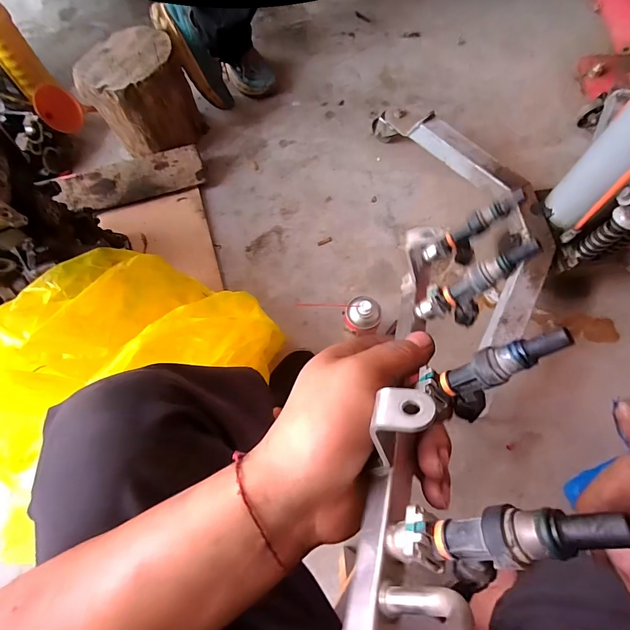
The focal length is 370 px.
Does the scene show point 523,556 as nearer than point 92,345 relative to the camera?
Yes

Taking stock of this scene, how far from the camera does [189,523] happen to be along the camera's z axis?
17.1cm

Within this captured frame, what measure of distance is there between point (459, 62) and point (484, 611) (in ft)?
4.329

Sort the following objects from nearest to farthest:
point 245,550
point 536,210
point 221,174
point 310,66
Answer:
point 245,550, point 536,210, point 221,174, point 310,66

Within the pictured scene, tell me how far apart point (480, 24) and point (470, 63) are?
5.43 inches

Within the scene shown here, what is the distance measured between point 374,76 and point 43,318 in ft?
3.484

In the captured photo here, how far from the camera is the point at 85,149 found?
105.5 cm

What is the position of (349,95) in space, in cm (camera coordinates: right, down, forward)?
(9.9, -63.5, 107.3)

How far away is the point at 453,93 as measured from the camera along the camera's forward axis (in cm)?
105.2

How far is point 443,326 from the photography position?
2.723 feet

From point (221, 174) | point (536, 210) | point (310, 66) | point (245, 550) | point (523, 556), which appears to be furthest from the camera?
point (310, 66)

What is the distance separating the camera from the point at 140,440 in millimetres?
243

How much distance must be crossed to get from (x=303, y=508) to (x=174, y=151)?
0.975 m

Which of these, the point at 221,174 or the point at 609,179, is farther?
the point at 221,174

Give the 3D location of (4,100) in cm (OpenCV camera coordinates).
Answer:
(-94.7, -65.4, 112.9)

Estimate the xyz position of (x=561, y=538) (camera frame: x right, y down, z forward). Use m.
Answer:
(0.072, 0.065, 0.108)

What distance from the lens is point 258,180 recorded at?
975 mm

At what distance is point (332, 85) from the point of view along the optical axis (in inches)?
42.59

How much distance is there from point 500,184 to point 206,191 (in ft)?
2.297

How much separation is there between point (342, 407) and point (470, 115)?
114.3 cm

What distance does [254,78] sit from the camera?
102.9cm

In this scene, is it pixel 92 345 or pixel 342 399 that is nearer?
pixel 342 399

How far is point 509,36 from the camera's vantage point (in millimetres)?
1114
